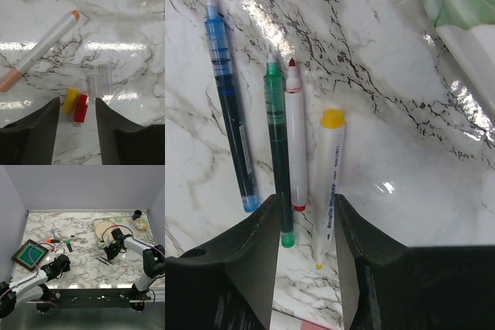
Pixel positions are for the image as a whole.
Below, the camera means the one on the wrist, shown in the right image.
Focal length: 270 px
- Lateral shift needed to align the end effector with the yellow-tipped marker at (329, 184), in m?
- Maybe 0.012 meters right.
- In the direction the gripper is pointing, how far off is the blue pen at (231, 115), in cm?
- 3.3 centimeters or so.
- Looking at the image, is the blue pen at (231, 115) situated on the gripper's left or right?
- Left, no doubt.
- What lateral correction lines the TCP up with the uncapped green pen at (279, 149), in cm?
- About 1.5 centimeters left.
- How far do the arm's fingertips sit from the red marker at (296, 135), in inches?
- 1.4 inches, roughly.
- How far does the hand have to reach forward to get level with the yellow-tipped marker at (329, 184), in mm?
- The yellow-tipped marker at (329, 184) is 8 millimeters ahead.
